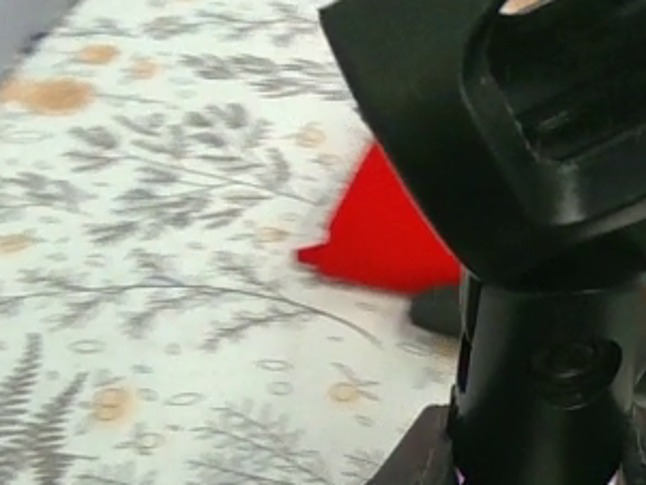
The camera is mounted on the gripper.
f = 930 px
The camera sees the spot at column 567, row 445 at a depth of 11.0 centimetres.
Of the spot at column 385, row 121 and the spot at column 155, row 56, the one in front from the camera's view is the spot at column 385, row 121.
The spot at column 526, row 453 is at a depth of 11.2 centimetres.
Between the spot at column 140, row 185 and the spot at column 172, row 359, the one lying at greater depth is the spot at column 140, row 185.
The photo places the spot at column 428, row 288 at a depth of 34.5 centimetres.
